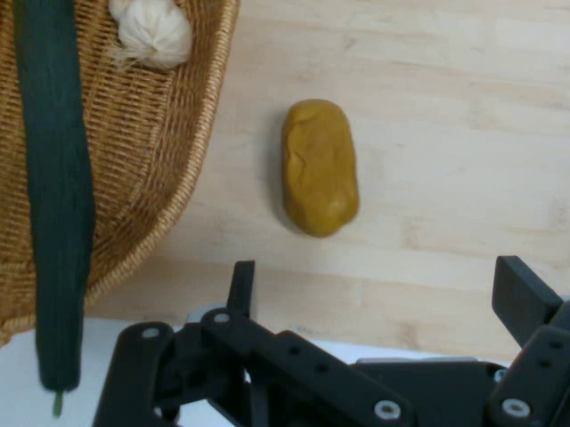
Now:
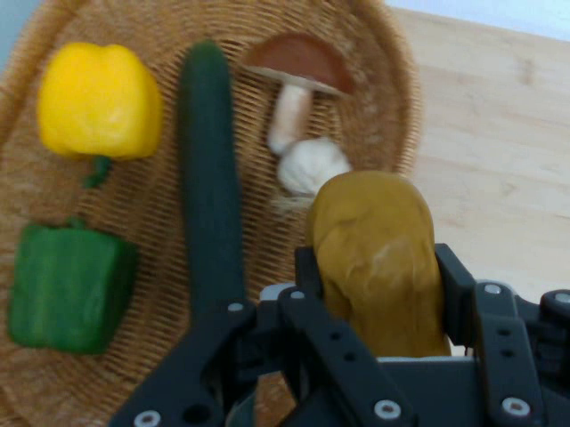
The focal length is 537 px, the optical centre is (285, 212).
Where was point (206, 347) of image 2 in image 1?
on the gripper
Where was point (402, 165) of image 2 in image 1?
[228, 0]
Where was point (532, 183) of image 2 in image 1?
[372, 36]
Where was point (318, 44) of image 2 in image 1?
out of view
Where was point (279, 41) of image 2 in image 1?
out of view
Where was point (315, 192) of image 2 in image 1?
[154, 46]
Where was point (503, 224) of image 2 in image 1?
[348, 76]
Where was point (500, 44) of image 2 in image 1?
out of view
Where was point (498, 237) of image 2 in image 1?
[344, 88]
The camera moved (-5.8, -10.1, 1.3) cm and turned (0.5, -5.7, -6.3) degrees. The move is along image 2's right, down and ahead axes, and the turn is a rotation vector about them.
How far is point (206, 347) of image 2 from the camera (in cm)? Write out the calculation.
Match in image 1: it moves with the camera, so can't triangulate
Depth ≈ 12.3 cm
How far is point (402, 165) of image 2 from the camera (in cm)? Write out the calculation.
Match in image 1: (228, 0)
Lens distortion: small
Without the rotation = (228, 0) rotated by (-0.5, 5.7, 6.3) degrees = (305, 4)
Parallax in y = 4 - 165 = -161 px
Pixels from centre = 4 - 212 = -208 px
Depth = (focal length × move down - pixels from centre × move ahead) / parallax = (537 × (-10.1) - (-208) × 1.3) / (-161) = (-5423.7 - (-270.4)) / (-161) = -5153.3 / (-161) = 32.0 cm
